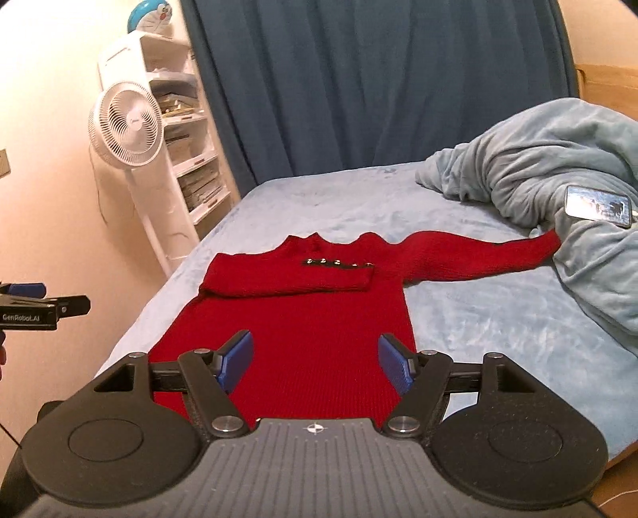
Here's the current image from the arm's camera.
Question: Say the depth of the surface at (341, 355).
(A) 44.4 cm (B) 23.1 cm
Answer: (A)

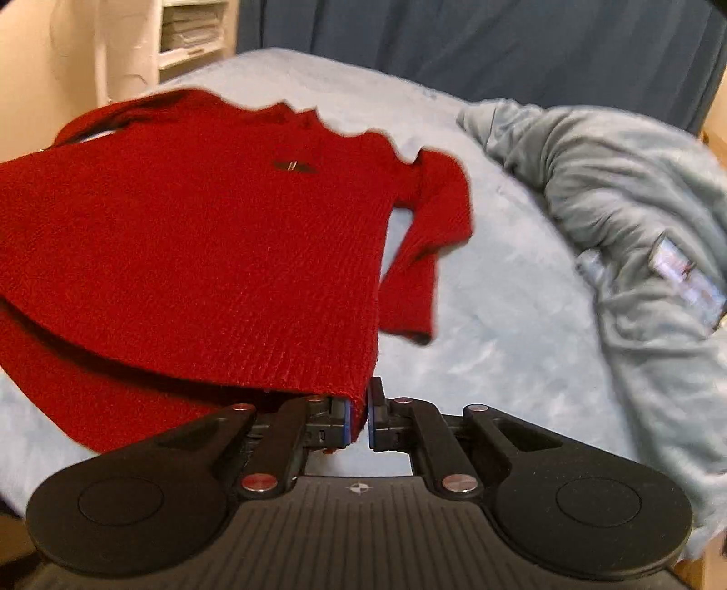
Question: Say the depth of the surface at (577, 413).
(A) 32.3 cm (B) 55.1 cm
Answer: (A)

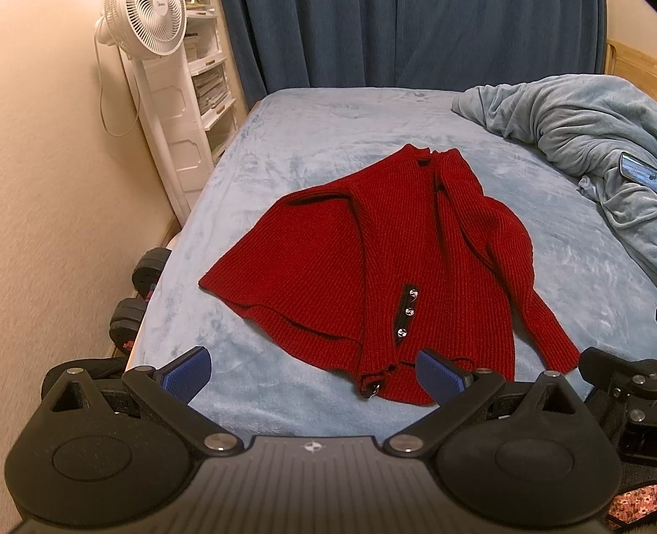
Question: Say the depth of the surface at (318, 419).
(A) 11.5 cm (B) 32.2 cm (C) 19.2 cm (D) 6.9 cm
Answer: (B)

